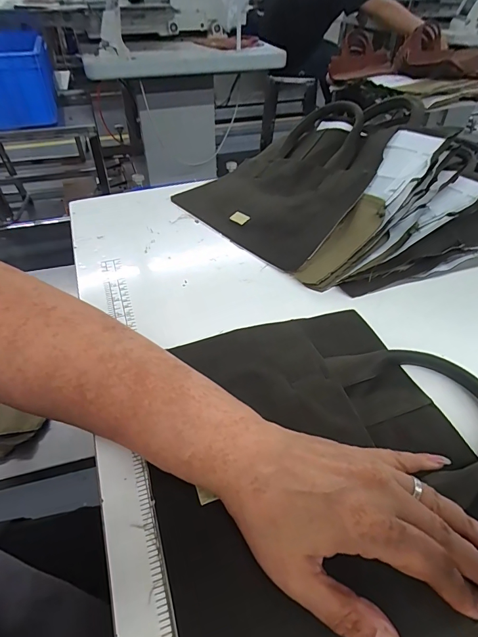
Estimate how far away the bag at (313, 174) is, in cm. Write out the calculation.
Opposite edges: (212, 229), (421, 104)
Physical size ≈ 33.3 cm
Size in pixels = √((421 - 212)² + (229 - 104)²) = 244 px
Focal length ≈ 380 px
Distance from the camera = focal length × physical size / size in pixels = 380 × 33.3 / 244 = 51.9 cm
